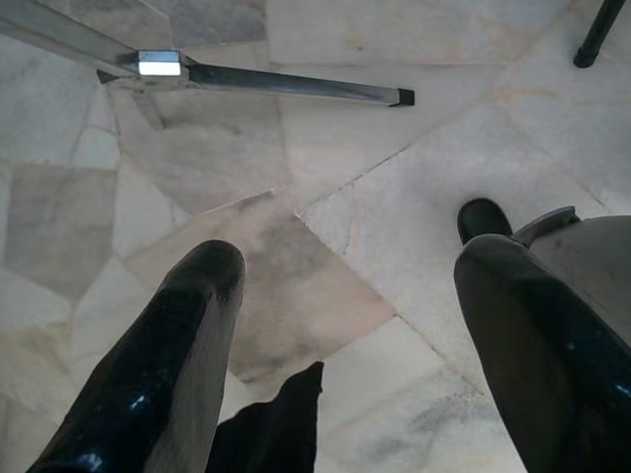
(1) Give the depth of the point at (x=483, y=79) relative to the camera.
[A] 0.253 metres
[B] 0.860 metres
[C] 0.380 metres
[D] 0.572 metres
Solution: D
(2) If I'm looking through this camera, how far away is the point at (x=122, y=106)?
[A] 0.423 metres
[B] 0.702 metres
Solution: B
(3) Of the two, the point at (x=323, y=301) and the point at (x=20, y=28), which one is farther back?
[A] the point at (x=20, y=28)
[B] the point at (x=323, y=301)
Solution: B
(4) Estimate the distance that separates the point at (x=20, y=28) and the point at (x=323, y=301).
[A] 0.331 metres
[B] 0.520 metres
Solution: B
(5) what depth is the point at (x=318, y=185) at
[A] 0.643 metres
[B] 0.310 metres
Solution: A
(6) How far is the point at (x=299, y=238) from me, looking through this camera?
[A] 0.390 metres
[B] 0.664 metres
[C] 1.131 metres
Solution: B
(7) Distance of the point at (x=192, y=192) from the lens?
[A] 0.695 metres
[B] 0.386 metres
Solution: A
